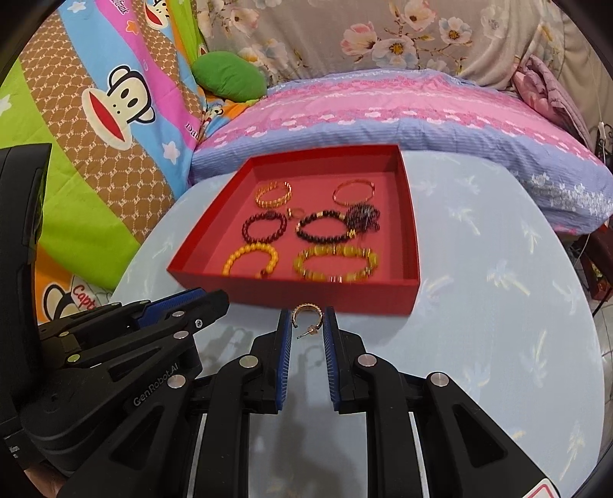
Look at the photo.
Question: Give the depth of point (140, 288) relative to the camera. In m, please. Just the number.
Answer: 0.292

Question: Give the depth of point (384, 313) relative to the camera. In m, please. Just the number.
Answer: 0.187

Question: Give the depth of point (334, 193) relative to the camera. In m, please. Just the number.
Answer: 0.320

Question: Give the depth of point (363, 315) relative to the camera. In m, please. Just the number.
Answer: 0.197

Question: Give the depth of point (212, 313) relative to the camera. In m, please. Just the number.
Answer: 0.134

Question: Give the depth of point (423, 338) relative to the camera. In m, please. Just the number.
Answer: 0.170

